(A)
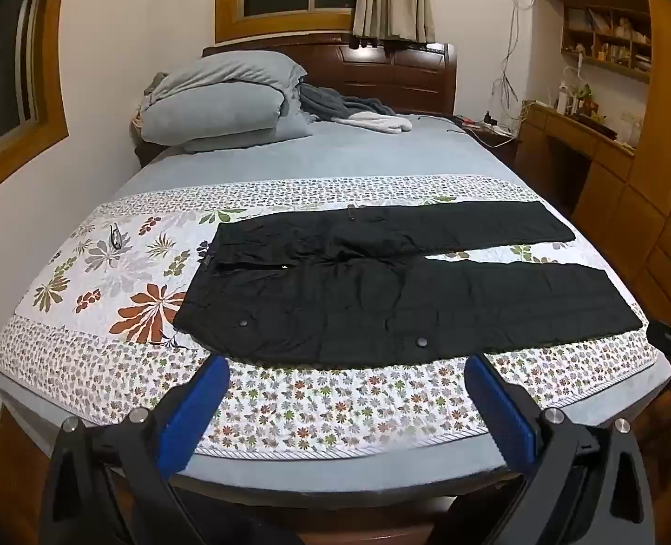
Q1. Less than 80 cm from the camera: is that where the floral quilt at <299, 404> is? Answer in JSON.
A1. {"answer": true}

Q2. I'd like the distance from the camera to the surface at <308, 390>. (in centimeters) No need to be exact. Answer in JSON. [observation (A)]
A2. {"answer_cm": 36}

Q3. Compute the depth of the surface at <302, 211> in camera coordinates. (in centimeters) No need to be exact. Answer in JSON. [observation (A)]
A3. {"answer_cm": 75}

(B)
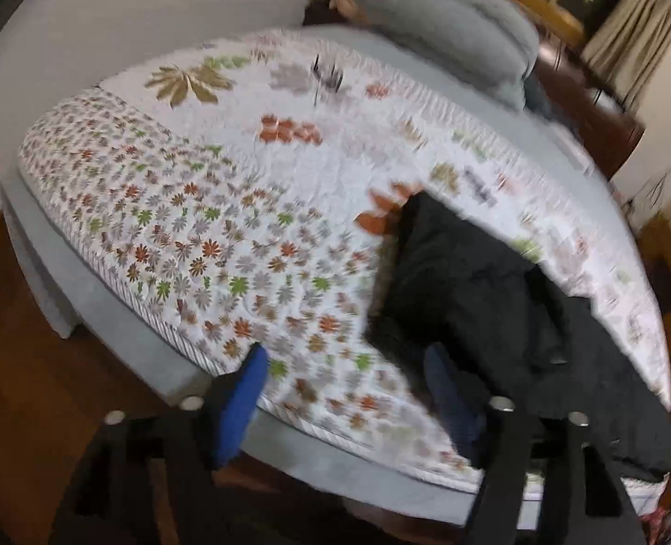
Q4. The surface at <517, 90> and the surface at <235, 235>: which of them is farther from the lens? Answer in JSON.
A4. {"answer": "surface at <517, 90>"}

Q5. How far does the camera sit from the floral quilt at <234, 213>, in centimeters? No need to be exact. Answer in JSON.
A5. {"answer_cm": 22}

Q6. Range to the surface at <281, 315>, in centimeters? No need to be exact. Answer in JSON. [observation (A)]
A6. {"answer_cm": 45}

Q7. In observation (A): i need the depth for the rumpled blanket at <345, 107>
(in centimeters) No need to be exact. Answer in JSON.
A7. {"answer_cm": 142}

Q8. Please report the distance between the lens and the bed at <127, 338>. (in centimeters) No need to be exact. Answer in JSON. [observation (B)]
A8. {"answer_cm": 16}

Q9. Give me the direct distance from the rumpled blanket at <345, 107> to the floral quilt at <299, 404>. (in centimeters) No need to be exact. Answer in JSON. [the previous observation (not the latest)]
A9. {"answer_cm": 154}

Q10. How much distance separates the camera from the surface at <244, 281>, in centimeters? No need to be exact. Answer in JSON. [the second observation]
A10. {"answer_cm": 20}

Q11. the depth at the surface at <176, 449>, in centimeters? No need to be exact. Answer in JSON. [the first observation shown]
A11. {"answer_cm": 7}

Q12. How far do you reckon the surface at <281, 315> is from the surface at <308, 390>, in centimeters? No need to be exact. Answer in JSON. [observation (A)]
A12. {"answer_cm": 13}

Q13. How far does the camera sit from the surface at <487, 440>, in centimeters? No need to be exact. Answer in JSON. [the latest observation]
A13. {"answer_cm": 6}

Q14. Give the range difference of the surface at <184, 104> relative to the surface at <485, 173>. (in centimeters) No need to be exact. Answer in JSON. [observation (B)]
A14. {"answer_cm": -20}

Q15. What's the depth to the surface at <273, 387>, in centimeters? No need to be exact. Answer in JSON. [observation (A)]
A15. {"answer_cm": 36}

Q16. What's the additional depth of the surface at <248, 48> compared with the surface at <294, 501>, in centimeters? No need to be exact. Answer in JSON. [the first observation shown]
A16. {"answer_cm": 122}

